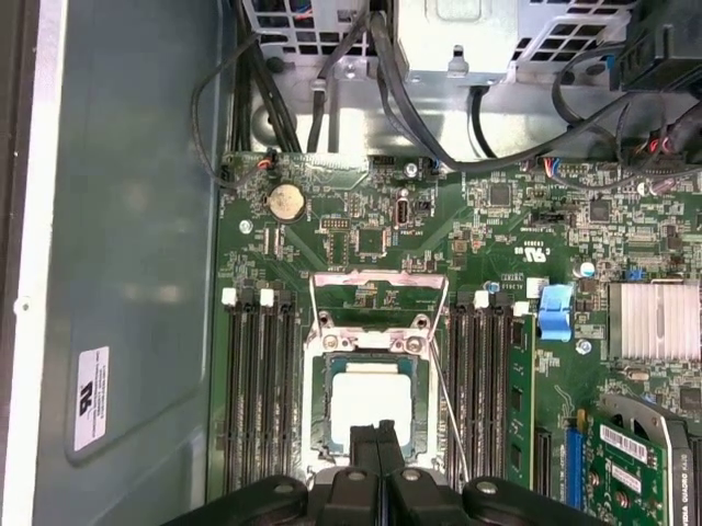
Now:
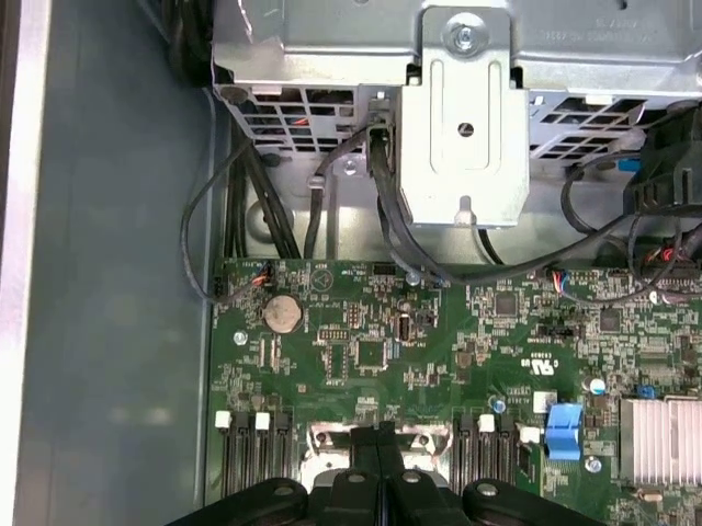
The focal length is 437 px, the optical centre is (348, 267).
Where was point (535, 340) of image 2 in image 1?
[528, 229]
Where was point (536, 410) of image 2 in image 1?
[529, 295]
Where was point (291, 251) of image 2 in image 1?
[294, 150]
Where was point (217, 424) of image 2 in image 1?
[224, 301]
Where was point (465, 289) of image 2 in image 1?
[461, 181]
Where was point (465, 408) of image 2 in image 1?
[461, 292]
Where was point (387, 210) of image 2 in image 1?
[386, 72]
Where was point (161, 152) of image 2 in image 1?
[174, 20]
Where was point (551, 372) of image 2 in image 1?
[543, 259]
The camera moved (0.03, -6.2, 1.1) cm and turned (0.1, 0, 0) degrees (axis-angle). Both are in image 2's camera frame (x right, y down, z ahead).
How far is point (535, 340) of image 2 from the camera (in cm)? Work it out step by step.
In image 1: (528, 229)
Lens distortion: small
Corrected for the turn = (528, 229) rotated by (-0.1, 0, 0) degrees = (528, 230)
Disparity in y = 230 − 340 = -110 px
Pixels from centre = 230 − 267 = -37 px
Depth = (focal length × move down − pixels from centre × move ahead) / disparity = (437 × (-6.2) − (-37) × 1.1) / (-110) = (-2709.4 − (-40.7)) / (-110) = -2668.7 / (-110) = 24.3 cm
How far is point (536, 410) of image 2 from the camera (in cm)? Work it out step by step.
In image 1: (529, 295)
Lens distortion: small
Corrected for the turn = (529, 295) rotated by (-0.1, 0, 0) degrees = (529, 296)
Disparity in y = 296 − 410 = -114 px
Pixels from centre = 296 − 267 = 29 px
Depth = (focal length × move down − pixels from centre × move ahead) / disparity = (437 × (-6.2) − 29 × 1.1) / (-114) = (-2709.4 − 31.9) / (-114) = -2741.3 / (-114) = 24.0 cm
